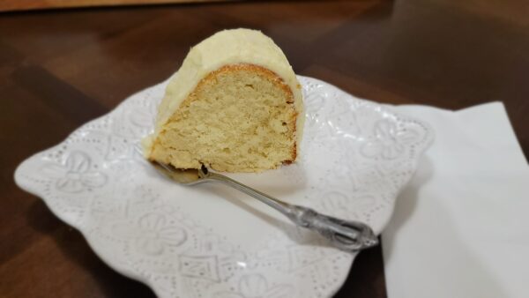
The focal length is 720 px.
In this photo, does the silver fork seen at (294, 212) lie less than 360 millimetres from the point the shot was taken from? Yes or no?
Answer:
no
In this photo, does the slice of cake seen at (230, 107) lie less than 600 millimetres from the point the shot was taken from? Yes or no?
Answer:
yes
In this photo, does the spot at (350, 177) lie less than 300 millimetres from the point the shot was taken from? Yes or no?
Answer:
no
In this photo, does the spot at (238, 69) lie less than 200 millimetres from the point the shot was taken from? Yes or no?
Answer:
no
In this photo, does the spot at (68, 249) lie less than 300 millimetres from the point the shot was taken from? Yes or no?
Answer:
no
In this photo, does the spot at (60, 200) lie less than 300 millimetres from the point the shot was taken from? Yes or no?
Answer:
no
